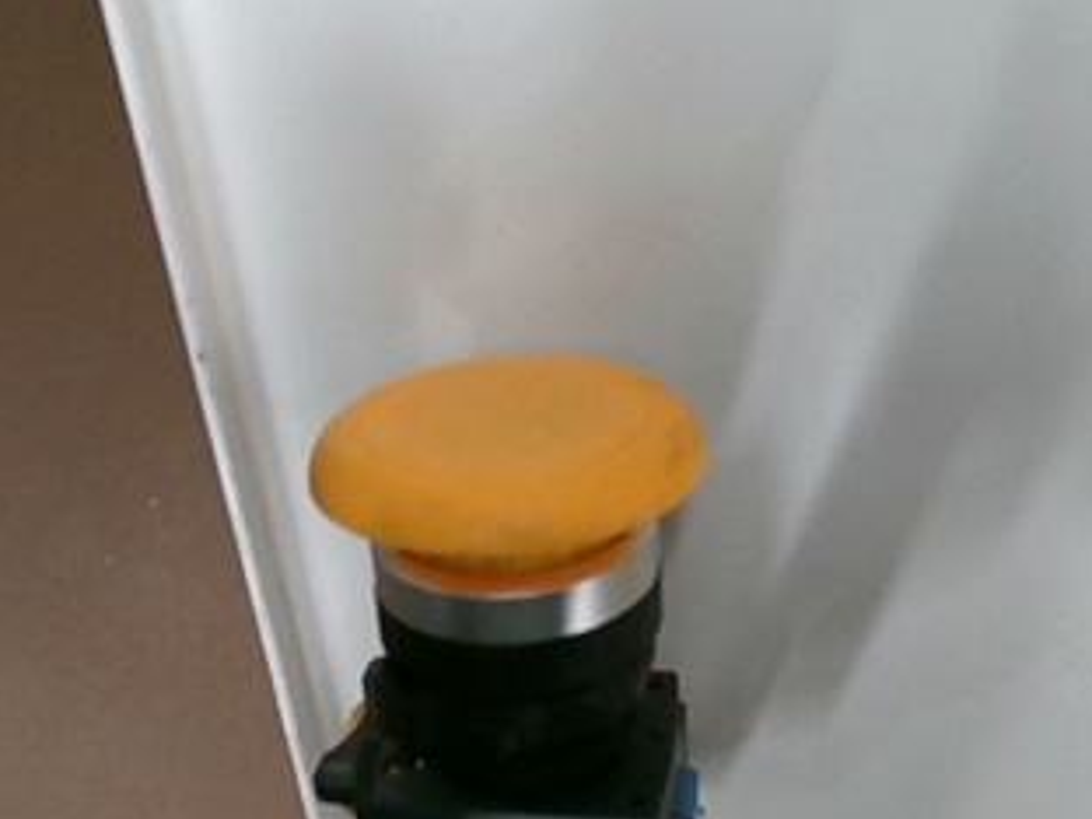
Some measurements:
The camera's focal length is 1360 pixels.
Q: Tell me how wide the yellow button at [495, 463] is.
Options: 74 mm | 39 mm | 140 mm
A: 39 mm
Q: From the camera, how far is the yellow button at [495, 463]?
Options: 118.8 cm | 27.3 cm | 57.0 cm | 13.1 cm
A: 13.1 cm
